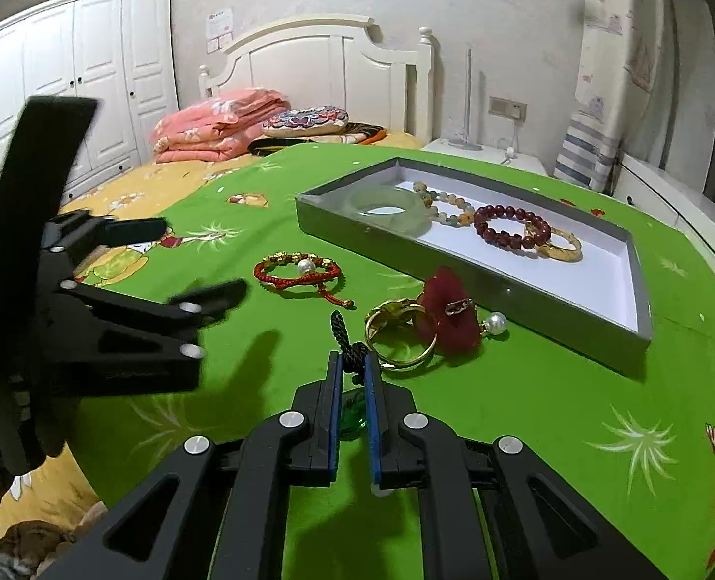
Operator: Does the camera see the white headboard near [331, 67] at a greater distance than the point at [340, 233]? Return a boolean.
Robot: true
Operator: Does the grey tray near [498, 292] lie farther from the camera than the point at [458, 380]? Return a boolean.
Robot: true
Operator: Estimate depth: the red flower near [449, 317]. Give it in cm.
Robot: 15.4
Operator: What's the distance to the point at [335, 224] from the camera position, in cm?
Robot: 23.9
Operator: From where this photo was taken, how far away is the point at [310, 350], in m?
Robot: 0.170
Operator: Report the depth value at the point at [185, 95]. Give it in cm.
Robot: 174.6
